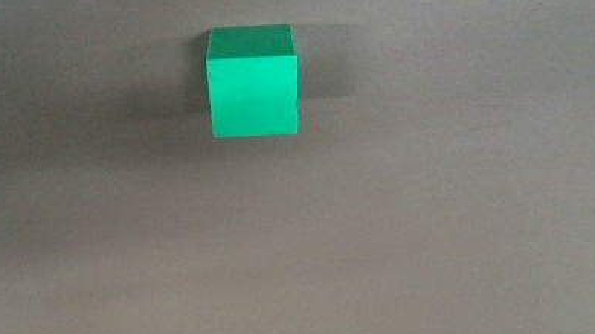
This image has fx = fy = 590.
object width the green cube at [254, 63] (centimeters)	3.6
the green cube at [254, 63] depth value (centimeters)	22.7
